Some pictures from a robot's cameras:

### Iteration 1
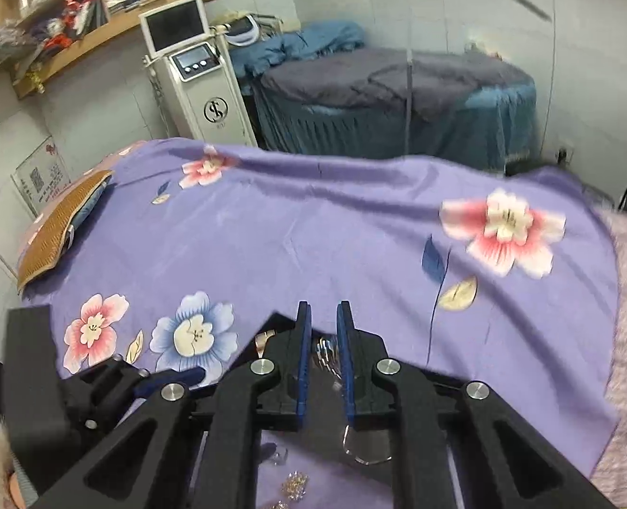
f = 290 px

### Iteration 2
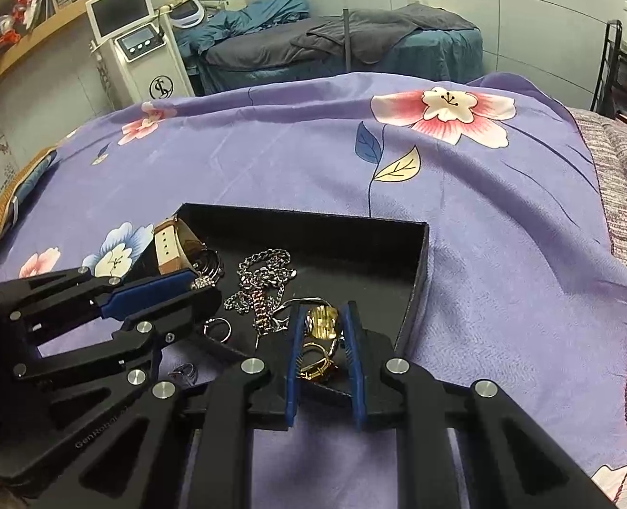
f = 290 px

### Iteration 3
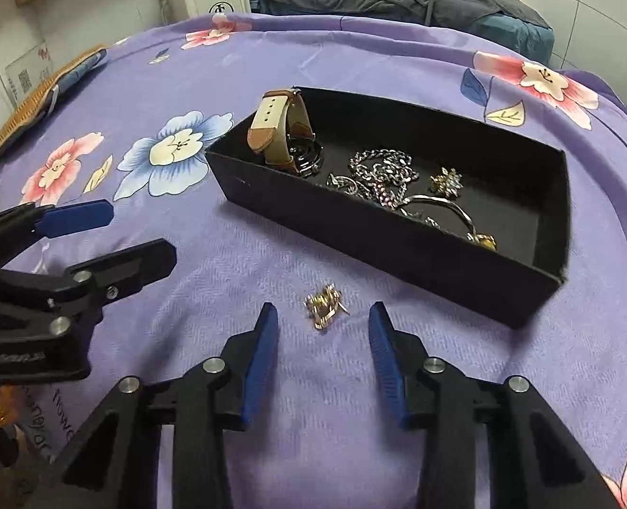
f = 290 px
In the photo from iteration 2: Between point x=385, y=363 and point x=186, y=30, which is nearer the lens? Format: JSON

{"estimate": "point x=385, y=363"}

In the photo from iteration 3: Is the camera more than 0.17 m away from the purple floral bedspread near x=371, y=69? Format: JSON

{"estimate": true}

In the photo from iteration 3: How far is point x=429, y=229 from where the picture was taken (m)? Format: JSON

{"estimate_m": 0.102}

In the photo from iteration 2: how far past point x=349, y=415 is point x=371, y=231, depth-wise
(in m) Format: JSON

{"estimate_m": 0.033}

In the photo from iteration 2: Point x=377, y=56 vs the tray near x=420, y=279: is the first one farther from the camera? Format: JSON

{"estimate": true}

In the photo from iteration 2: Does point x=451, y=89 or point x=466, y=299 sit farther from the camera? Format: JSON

{"estimate": "point x=451, y=89"}

